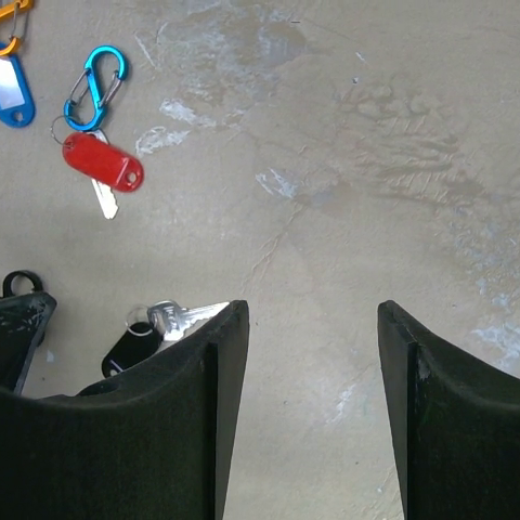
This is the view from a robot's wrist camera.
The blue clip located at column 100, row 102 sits 24.1 centimeters from the camera.
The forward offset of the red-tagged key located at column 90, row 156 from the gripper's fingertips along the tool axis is 12.3 centimeters.
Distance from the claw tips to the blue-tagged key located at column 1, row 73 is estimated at 24.3 centimeters.
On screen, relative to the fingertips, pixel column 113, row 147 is higher.
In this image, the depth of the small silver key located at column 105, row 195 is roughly 25.4 centimeters.
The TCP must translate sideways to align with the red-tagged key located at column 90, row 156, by 13.1 centimeters left.
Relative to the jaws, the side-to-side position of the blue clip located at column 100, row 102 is 12.2 centimeters left.
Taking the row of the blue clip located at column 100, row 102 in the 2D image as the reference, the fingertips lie below it.
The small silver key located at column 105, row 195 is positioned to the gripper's left.
